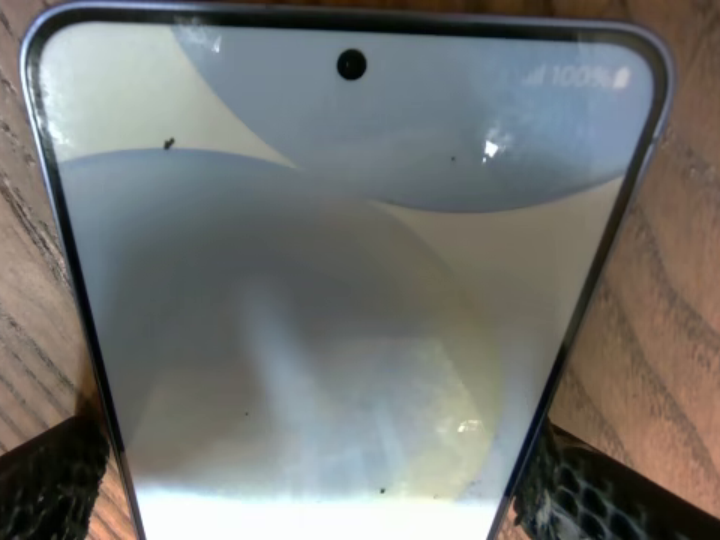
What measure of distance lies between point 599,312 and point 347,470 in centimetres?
5.5

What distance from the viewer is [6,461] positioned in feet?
0.222

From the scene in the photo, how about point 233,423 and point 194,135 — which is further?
point 233,423

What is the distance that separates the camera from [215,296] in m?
0.072

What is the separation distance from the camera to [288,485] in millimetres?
95

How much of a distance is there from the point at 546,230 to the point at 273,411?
0.175ft

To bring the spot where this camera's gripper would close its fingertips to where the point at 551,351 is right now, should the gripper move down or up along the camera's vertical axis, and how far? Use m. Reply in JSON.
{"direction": "up", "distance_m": 0.020}

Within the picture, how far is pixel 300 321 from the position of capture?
0.076m

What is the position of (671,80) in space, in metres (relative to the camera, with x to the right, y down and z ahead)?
(0.042, -0.026, 0.070)

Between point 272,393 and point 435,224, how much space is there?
4.0cm

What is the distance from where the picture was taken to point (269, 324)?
2.96 inches

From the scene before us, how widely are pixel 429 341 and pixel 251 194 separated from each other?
3.7 centimetres

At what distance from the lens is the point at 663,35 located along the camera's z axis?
6.7 cm

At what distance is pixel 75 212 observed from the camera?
64 mm

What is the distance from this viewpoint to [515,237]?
7.2cm

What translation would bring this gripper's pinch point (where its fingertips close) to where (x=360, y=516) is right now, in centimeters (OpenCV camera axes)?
(1.0, 1.7, 0.6)

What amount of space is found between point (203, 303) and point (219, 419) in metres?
0.025

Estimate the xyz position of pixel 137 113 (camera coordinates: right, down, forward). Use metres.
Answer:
(-0.027, -0.019, 0.058)

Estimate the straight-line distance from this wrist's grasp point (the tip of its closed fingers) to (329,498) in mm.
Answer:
13

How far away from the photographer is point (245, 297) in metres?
0.072

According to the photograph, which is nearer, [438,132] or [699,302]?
[438,132]

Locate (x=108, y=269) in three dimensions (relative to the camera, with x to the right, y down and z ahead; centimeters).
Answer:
(-3.7, 0.0, 6.8)

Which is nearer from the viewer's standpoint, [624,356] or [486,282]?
[486,282]

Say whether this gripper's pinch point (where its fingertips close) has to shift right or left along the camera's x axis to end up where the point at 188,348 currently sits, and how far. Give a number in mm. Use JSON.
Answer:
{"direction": "left", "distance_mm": 18}
